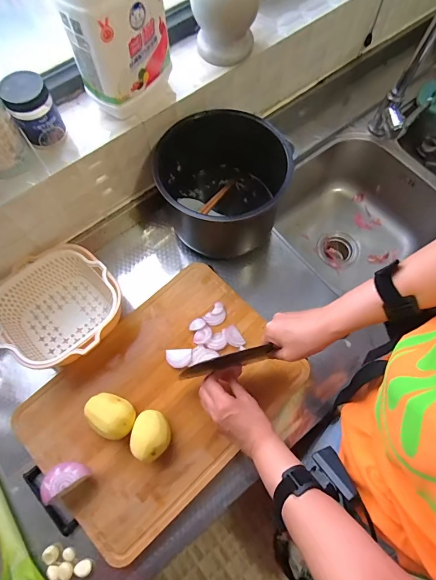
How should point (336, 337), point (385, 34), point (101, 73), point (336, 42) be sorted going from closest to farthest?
point (336, 337), point (101, 73), point (336, 42), point (385, 34)

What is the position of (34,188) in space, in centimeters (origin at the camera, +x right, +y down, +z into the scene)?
(-29.3, -16.1, 58.4)

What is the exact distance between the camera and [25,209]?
593 mm

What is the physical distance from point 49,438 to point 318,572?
464mm

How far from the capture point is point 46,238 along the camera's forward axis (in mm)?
653

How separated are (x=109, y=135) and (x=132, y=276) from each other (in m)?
0.538

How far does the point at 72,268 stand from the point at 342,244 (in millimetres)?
681

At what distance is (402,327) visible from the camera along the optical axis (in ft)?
1.437

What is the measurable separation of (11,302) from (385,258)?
2.812 ft

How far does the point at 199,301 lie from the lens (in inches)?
26.52

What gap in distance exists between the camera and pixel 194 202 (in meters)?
0.754

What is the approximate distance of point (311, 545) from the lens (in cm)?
33.8

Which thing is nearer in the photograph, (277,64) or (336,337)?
(336,337)

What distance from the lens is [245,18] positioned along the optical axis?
0.600 m

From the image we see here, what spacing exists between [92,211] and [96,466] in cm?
45.4

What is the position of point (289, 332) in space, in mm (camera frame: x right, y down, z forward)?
(99, 60, 485)

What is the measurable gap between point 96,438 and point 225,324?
0.295 m

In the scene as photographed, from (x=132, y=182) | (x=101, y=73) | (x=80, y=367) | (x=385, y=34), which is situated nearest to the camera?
(x=101, y=73)

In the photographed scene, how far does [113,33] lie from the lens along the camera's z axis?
0.493 metres

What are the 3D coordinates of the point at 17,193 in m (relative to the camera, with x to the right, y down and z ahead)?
(-0.321, -0.153, 0.586)

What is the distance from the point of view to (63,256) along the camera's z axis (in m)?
0.684

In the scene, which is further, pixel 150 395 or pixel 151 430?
pixel 150 395

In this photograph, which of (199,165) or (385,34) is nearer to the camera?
(199,165)
